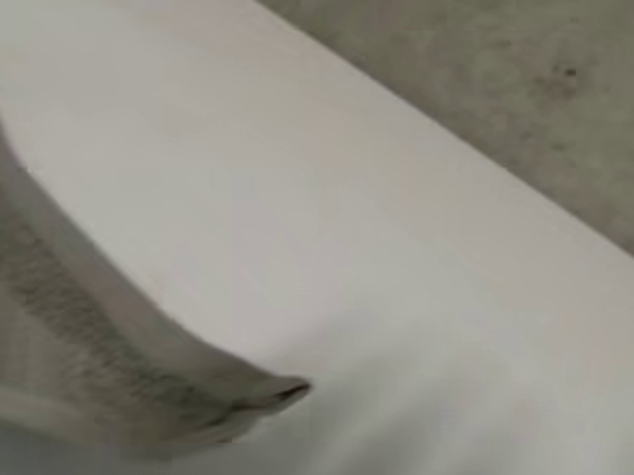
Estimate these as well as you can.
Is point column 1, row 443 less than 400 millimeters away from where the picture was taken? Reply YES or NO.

YES

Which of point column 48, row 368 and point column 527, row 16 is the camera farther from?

point column 527, row 16

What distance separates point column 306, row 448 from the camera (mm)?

269

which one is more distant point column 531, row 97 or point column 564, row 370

point column 531, row 97

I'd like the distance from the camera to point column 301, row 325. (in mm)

328

